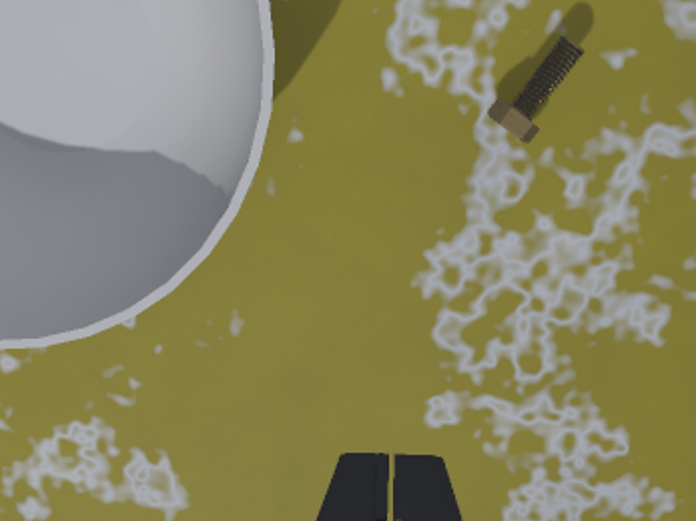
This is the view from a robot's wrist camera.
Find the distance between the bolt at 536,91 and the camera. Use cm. About 21.2 centimetres.
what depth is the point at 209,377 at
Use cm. About 26.9 centimetres.
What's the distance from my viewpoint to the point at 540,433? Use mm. About 262 millimetres.
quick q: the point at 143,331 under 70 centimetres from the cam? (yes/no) Yes.
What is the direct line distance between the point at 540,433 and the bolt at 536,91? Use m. About 0.134 metres.
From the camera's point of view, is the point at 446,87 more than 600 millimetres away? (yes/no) No.
